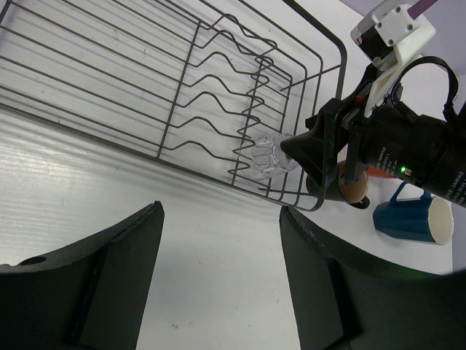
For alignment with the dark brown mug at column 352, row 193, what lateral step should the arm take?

Right: 18.7 centimetres.

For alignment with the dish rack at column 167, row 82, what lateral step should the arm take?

Left: 8.5 centimetres.

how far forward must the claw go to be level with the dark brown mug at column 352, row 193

17.7 centimetres.

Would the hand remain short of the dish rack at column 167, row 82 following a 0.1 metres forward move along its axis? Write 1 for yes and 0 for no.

1

